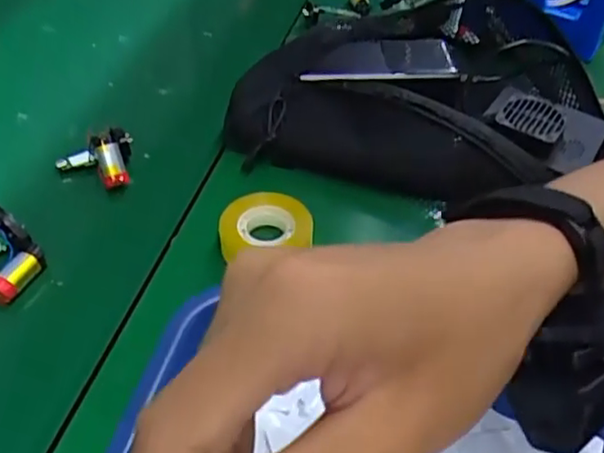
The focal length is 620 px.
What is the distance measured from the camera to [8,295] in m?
0.354

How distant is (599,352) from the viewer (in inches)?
8.26

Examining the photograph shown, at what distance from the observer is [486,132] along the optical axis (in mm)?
393

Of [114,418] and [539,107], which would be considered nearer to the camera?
[539,107]

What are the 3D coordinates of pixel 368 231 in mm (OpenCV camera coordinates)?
(49, 4, 451)

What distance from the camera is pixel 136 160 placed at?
451mm

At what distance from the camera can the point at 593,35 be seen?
0.587 m

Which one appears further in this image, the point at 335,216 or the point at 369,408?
the point at 335,216

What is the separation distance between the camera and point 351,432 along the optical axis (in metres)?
0.148

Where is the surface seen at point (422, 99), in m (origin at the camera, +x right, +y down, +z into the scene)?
(0.081, -0.085, 0.413)

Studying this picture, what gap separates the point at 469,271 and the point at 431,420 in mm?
46

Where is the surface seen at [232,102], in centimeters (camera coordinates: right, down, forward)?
(-5.2, -9.2, 45.9)

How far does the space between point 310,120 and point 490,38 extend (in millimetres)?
214

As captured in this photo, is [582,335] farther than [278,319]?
Yes

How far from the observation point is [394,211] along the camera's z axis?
0.441 m

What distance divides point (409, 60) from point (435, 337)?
1.242 feet

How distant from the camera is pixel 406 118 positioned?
42.0 cm

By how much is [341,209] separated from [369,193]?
2.4 cm

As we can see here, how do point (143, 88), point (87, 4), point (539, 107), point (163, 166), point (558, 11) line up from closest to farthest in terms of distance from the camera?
point (539, 107) < point (163, 166) < point (143, 88) < point (558, 11) < point (87, 4)

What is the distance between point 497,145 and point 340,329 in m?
0.288

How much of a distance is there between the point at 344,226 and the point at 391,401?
0.304 m

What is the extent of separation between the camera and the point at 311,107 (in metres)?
0.444

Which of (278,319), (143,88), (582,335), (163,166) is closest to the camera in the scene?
(278,319)
